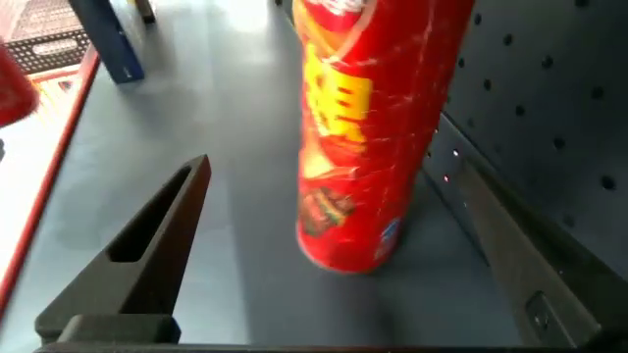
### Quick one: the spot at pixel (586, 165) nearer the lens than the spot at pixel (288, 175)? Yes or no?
Yes

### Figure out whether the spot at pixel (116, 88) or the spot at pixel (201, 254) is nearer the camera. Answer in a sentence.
Between the spot at pixel (201, 254) and the spot at pixel (116, 88), the one more in the foreground is the spot at pixel (201, 254).

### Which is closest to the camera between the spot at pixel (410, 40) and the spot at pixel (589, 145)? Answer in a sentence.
From the camera's viewpoint, the closer of the spot at pixel (410, 40) and the spot at pixel (589, 145) is the spot at pixel (410, 40).

